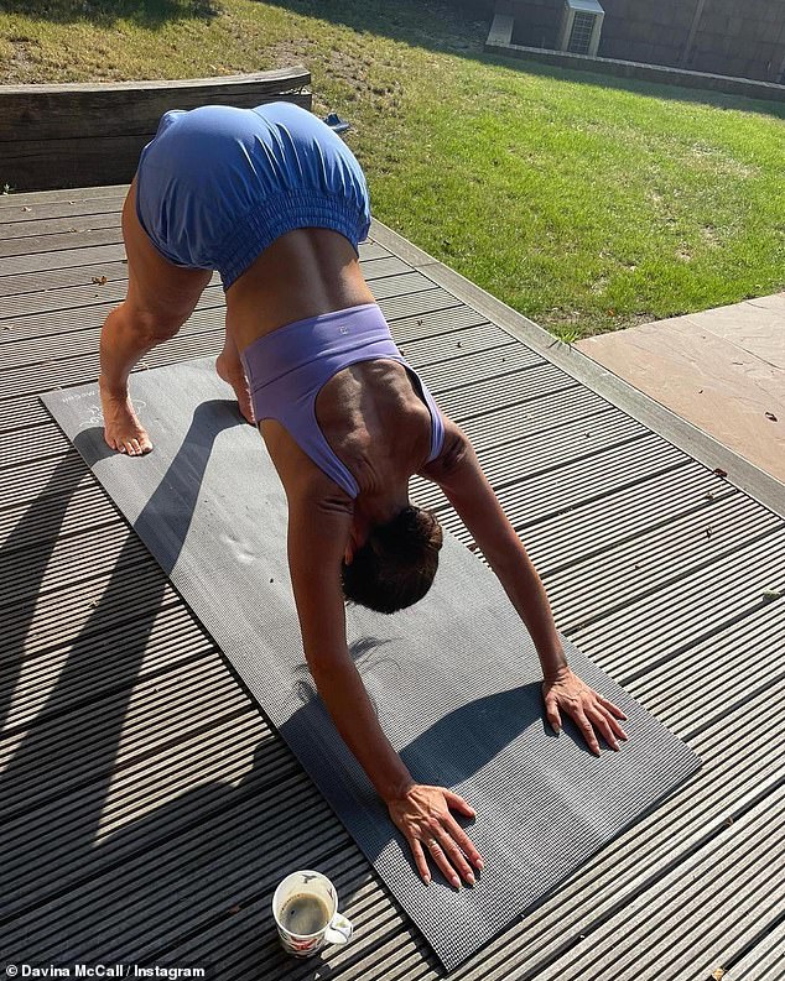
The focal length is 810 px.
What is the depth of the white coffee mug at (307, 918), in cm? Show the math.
Opposite edges: (295, 871), (322, 951)
Actual size ≈ 17.1 cm
Size in the image = √((322 − 295)² + (951 − 871)²) = 84 px
Distance from the camera = focal length × actual size ÷ size in the image = 810 × 17.1 ÷ 84 = 164.9 cm
